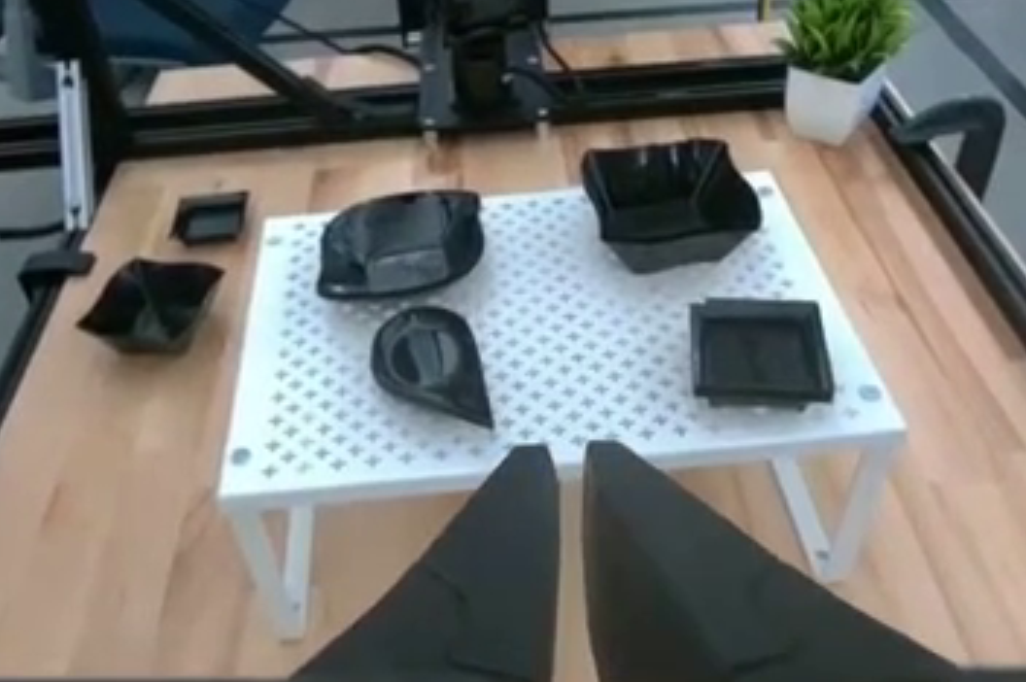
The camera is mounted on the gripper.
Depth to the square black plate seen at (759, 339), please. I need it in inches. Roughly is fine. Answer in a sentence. In camera coordinates, the square black plate seen at (759, 339) has a depth of 18 inches.
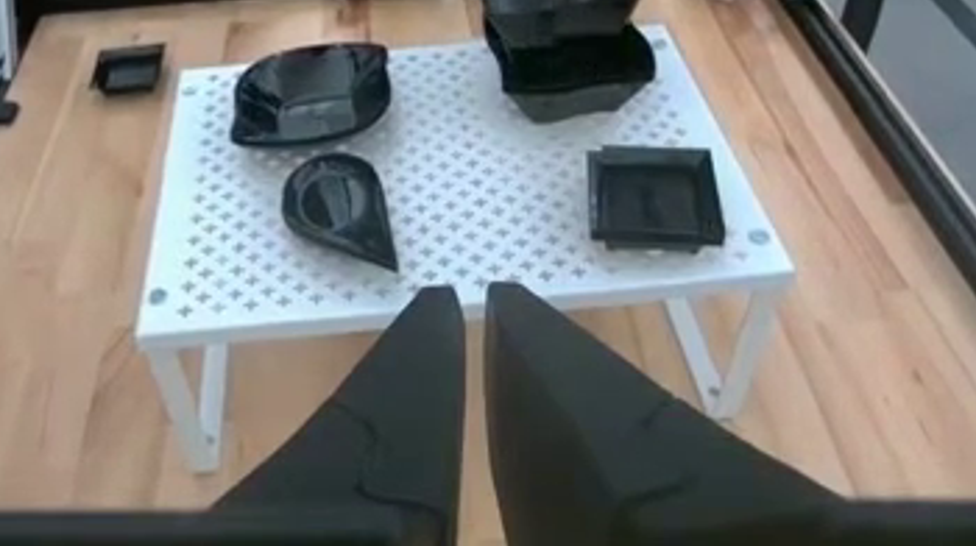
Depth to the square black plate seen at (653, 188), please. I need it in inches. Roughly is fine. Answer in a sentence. In camera coordinates, the square black plate seen at (653, 188) has a depth of 18 inches.
